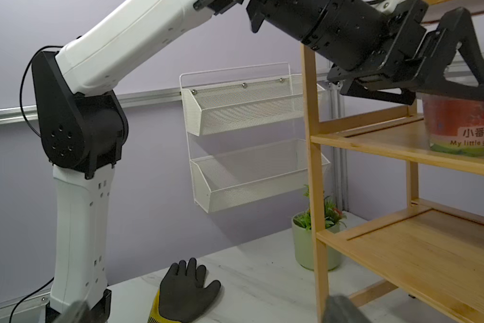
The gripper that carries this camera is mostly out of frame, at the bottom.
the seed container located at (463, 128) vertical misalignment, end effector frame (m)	0.049 down
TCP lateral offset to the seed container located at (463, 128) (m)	0.248 to the right
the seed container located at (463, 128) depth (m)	0.311
